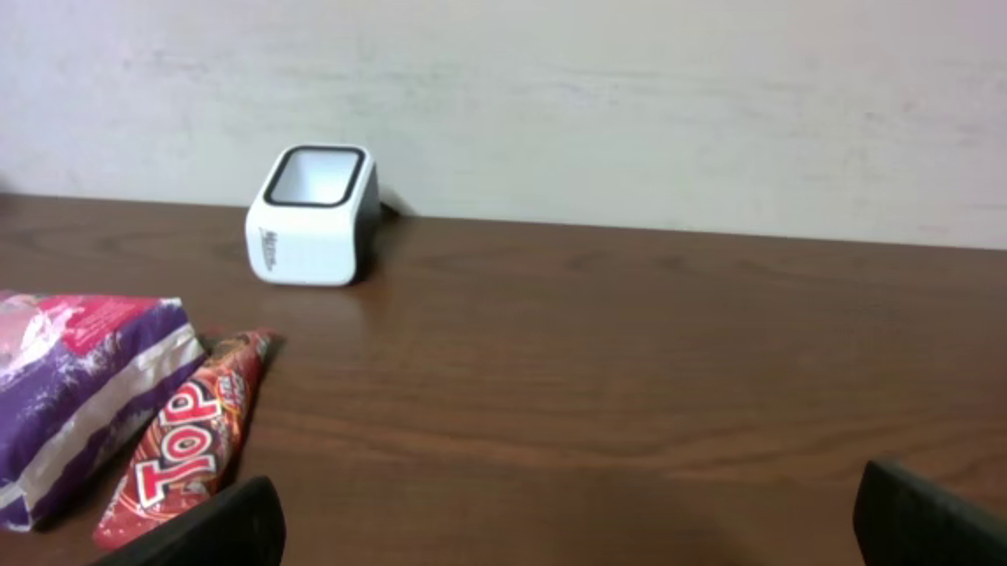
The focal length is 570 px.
Who's farther from the camera here, the red snack packet or the white barcode scanner?
white barcode scanner
